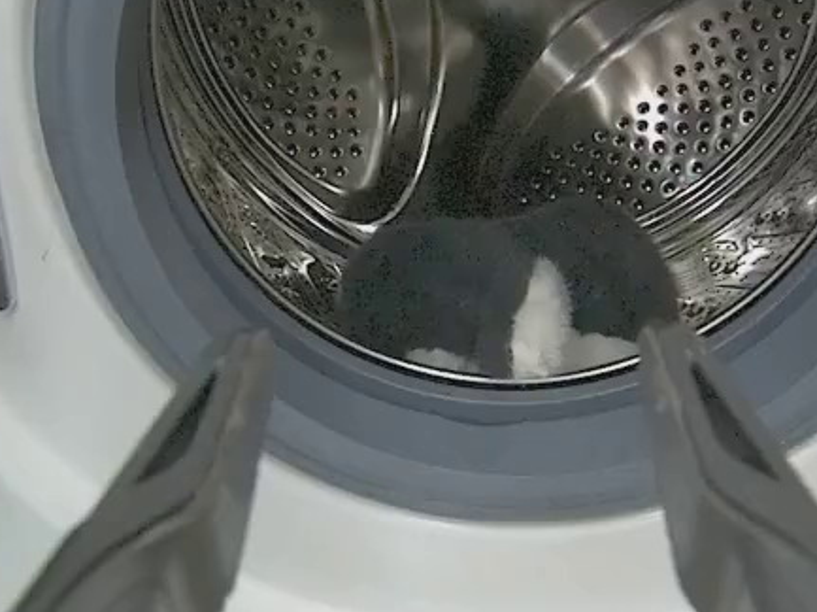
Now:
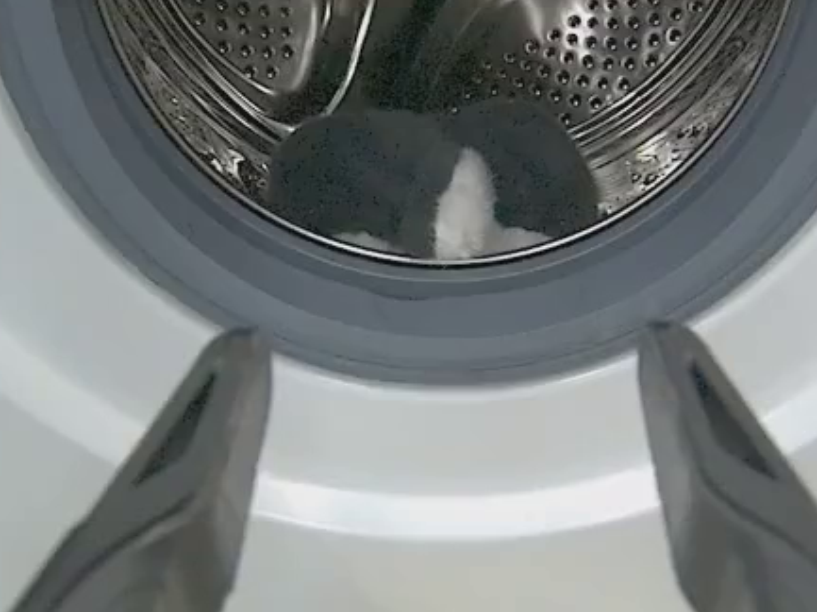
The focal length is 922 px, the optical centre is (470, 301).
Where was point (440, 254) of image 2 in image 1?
[518, 373]
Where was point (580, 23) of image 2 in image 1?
[649, 109]
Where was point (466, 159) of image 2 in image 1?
[541, 270]
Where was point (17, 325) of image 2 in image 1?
[95, 472]
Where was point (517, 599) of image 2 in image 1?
out of view
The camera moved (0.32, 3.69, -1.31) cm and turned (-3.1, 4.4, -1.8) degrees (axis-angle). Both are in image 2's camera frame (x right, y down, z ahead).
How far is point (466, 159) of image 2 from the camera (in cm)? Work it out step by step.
In image 1: (541, 270)
Lens distortion: small
Corrected for the turn = (541, 270) rotated by (3.1, -4.4, 1.8) degrees = (472, 221)
Parallax in y = 221 − 159 = 62 px
Pixels from centre = 221 − 301 = -80 px
Depth = (focal length × move down − pixels from centre × move ahead) ÷ parallax = (922 × 3.69 − (-80) × (-1.31)) ÷ 62 = (3402.18 − 104.8) ÷ 62 = 3297.38 ÷ 62 = 53.2 cm
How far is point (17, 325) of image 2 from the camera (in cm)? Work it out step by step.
In image 1: (95, 472)
Lens distortion: small
Corrected for the turn = (95, 472) rotated by (3.1, -4.4, 1.8) degrees = (9, 413)
Parallax in y = 413 − 325 = 88 px
Pixels from centre = 413 − 301 = 112 px
Depth = (focal length × move down − pixels from centre × move ahead) ÷ parallax = (922 × 3.69 − 112 × (-1.31)) ÷ 88 = (3402.18 − (-146.72)) ÷ 88 = 3548.9 ÷ 88 = 40.3 cm
